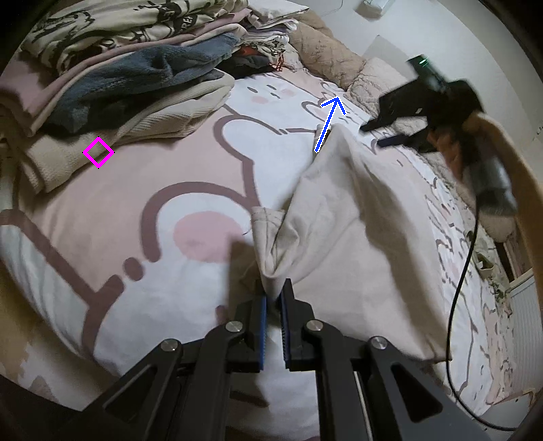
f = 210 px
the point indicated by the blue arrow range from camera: 55.2 cm
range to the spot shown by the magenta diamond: 11.6 cm
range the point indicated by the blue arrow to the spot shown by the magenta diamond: 67.6 cm
